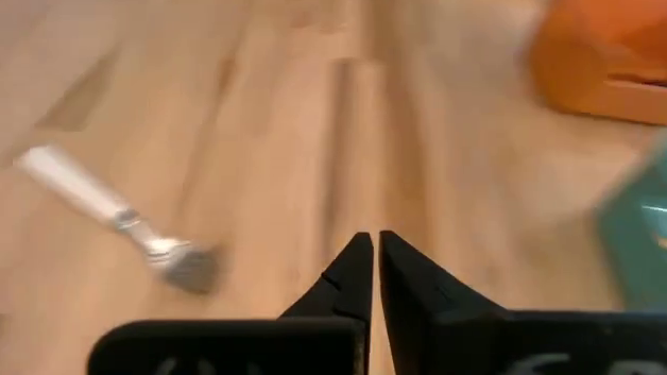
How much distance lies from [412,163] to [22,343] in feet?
0.90

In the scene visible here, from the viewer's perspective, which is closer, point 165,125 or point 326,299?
point 326,299

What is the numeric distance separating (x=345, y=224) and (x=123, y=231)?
0.15 meters

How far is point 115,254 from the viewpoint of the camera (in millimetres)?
217

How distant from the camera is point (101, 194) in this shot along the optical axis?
233mm

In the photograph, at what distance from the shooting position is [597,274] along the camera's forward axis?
255 mm

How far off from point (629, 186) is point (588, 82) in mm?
129

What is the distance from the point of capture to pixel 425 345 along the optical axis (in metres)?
0.06

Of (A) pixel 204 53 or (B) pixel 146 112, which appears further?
(A) pixel 204 53

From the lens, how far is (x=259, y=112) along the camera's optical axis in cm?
29.6

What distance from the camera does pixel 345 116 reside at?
12.09 inches

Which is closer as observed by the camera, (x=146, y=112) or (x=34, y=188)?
(x=34, y=188)

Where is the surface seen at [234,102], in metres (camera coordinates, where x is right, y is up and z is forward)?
(-0.085, 0.073, 0.298)

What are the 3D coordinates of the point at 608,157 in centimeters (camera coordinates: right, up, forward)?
(26.7, 2.9, 32.6)

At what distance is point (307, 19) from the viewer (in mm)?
376

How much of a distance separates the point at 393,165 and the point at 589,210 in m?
0.17

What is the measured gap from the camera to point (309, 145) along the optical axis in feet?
0.93

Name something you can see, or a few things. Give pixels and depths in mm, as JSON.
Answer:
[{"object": "white-handled fork", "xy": [113, 212], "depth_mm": 227}]
